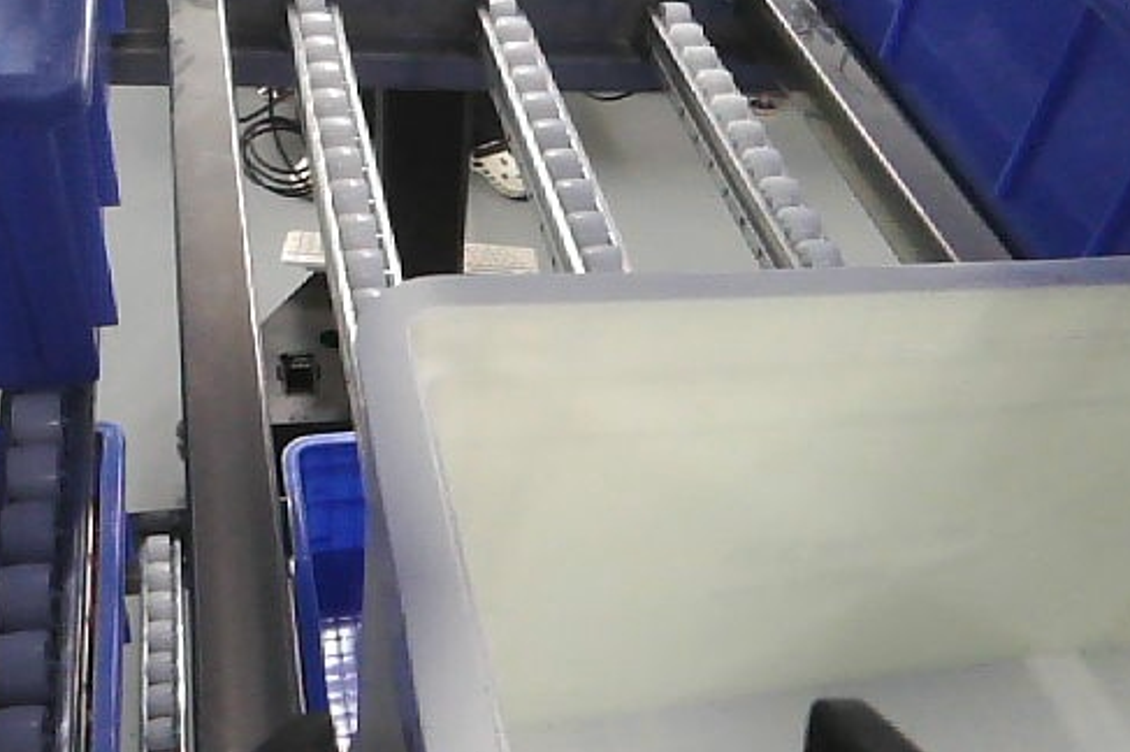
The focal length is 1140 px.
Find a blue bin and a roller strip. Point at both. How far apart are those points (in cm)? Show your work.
Blue bin: at (1110, 119), depth: about 66.3 cm
Roller strip: at (780, 223), depth: about 72.5 cm
Gap across the image: about 18.3 cm
Depth gap = 72.5 - 66.3 = 6.2 cm
Total distance = sqrt(gap across the image^2 + depth gap^2) = sqrt(18.3^2 + 6.2^2) = 19.3 cm
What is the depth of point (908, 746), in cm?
10.4
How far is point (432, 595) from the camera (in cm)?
24.2
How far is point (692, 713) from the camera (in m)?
0.490
